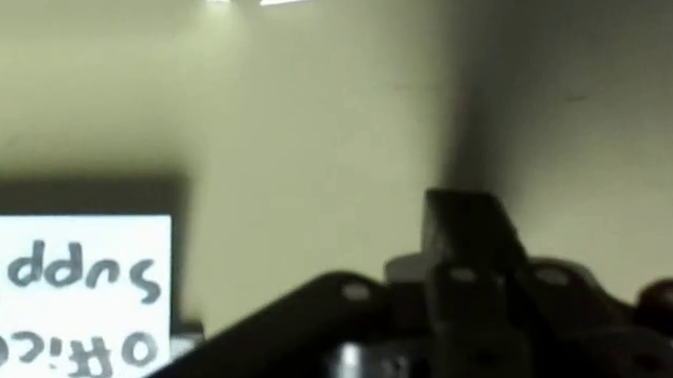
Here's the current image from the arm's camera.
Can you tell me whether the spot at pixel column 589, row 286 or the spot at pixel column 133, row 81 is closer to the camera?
spot at pixel column 589, row 286
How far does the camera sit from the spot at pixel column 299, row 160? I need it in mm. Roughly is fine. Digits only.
221
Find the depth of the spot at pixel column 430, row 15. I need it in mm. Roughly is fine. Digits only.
223
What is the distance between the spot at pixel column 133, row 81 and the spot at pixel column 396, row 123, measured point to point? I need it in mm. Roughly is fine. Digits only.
82
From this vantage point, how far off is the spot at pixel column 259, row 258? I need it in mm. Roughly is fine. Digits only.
218
